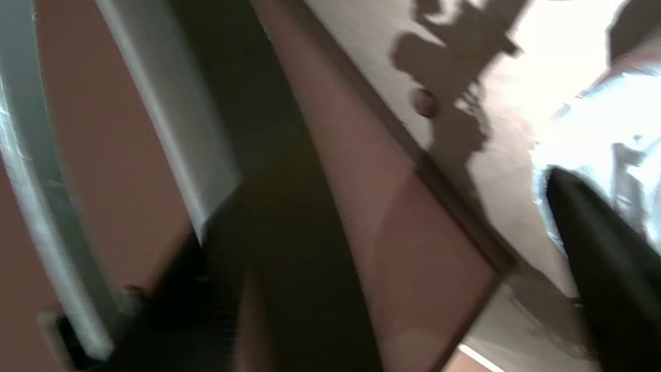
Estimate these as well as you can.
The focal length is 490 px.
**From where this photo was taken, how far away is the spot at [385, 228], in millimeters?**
Approximately 870 mm.

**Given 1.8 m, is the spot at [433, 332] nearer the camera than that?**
yes

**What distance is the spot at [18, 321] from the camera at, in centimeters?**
61.8 cm, roughly.

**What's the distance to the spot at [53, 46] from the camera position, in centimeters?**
Maybe 71.9 cm.

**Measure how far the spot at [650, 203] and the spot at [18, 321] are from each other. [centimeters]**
About 70.5 cm, straight-line.

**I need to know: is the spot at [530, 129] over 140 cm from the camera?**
no

